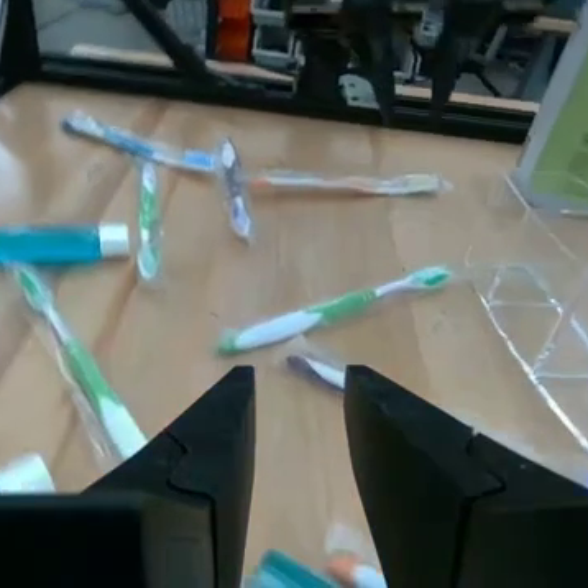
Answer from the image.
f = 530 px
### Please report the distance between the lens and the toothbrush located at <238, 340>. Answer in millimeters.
roughly 320 mm

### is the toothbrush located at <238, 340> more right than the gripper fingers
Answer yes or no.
no

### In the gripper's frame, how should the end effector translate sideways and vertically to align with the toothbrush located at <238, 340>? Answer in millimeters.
16 mm to the left / 82 mm down

